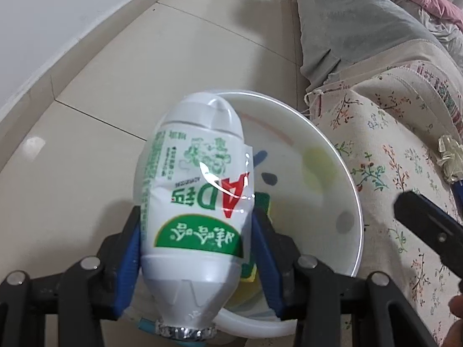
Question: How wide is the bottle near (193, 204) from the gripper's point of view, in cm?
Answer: 4.9 centimetres, roughly.

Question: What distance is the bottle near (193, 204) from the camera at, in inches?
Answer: Looks like 4.1 inches.

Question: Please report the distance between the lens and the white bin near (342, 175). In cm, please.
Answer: I'd estimate 20.7 centimetres.

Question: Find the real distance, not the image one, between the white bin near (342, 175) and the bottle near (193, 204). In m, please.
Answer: 0.167 metres or so.

